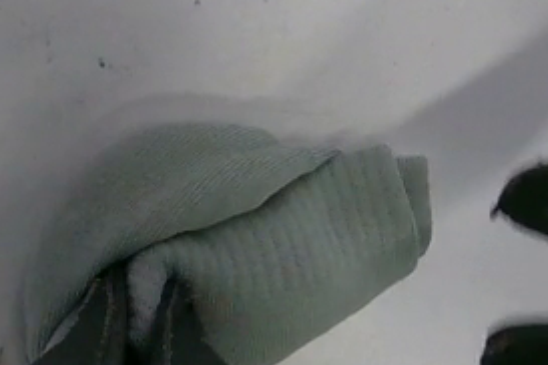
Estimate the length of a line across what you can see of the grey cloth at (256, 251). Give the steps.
Actual size ~ 7.7 cm
Edges: (44, 236), (417, 264)
Size in the image = sqrt((417 - 44)**2 + (264 - 236)**2) = 374 px
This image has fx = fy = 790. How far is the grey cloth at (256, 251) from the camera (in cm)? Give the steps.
Depth = focal length * actual size / size in the image = 790 * 7.7 / 374 = 16.3 cm
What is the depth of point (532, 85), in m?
0.221
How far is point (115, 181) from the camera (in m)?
0.158
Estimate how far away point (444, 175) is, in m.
0.210
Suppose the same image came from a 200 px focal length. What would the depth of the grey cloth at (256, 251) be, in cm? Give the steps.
Depth = focal length * actual size / size in the image = 200 * 7.7 / 374 = 4.1 cm
